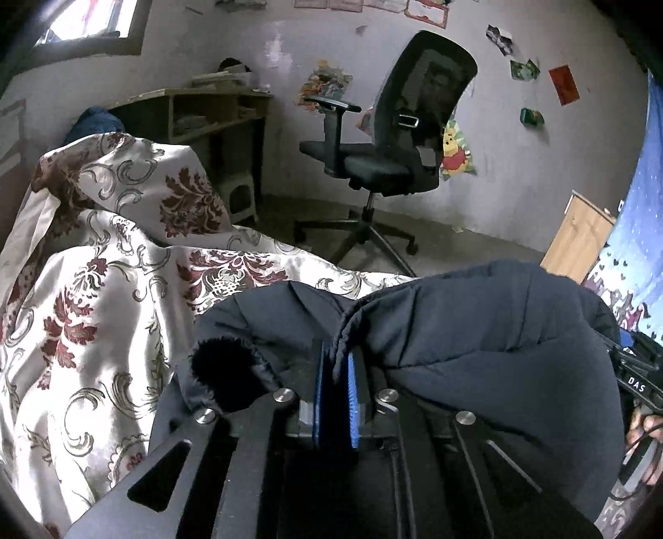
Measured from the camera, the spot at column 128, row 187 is twenty-five centimetres away.
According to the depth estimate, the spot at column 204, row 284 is twenty-nine centimetres from the camera.
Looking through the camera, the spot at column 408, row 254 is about one hundred thirty-one centimetres away.
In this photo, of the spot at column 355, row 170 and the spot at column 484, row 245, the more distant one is the spot at column 484, row 245.
